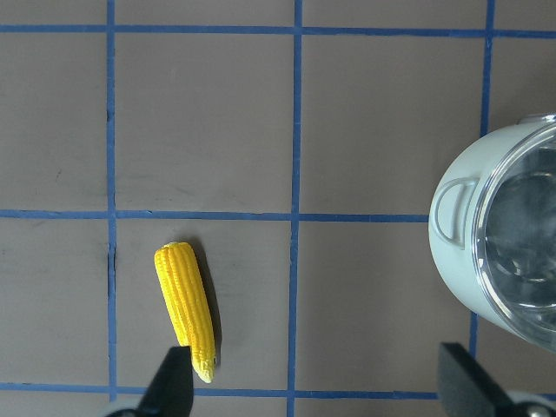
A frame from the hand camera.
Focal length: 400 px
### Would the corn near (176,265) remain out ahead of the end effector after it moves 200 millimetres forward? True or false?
True

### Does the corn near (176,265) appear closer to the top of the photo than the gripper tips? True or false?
True.

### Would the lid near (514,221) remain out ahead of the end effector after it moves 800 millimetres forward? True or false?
False

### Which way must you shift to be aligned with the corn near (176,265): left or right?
That's left.

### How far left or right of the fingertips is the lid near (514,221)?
Estimate: 27.2 centimetres to the right.

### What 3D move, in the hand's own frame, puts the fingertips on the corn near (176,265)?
Go 13.8 centimetres to the left, 4.4 centimetres down and 32.4 centimetres forward.

